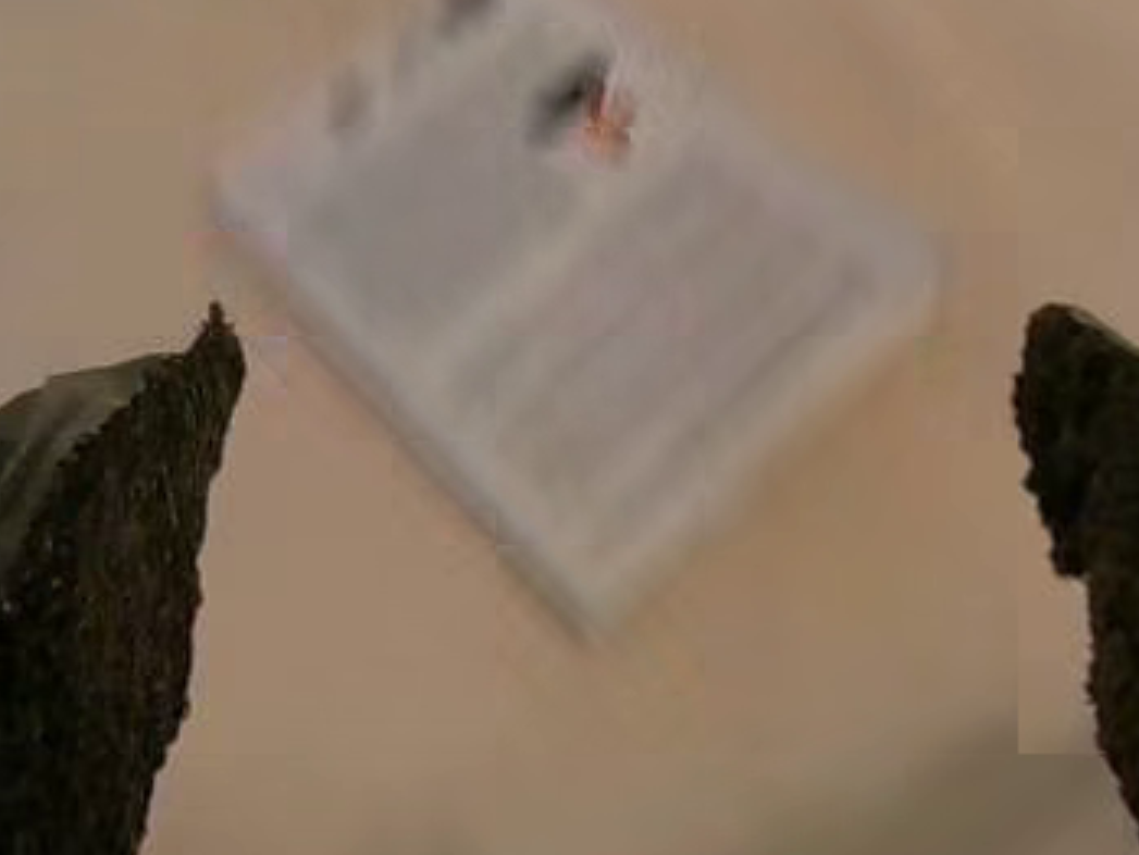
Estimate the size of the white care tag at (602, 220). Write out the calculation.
True size: about 14.7 cm
Edges: (389, 423), (725, 104)
Size in the image = sqrt((725 - 389)^2 + (423 - 104)^2) = 463 px
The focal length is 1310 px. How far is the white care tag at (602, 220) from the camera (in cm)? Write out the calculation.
Distance = focal length * true size / size in the image = 1310 * 14.7 / 463 = 41.6 cm
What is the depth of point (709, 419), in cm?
37.4
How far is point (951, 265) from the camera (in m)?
0.393
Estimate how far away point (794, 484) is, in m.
0.369
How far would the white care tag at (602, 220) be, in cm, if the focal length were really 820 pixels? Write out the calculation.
Distance = focal length * true size / size in the image = 820 * 14.7 / 463 = 26.0 cm
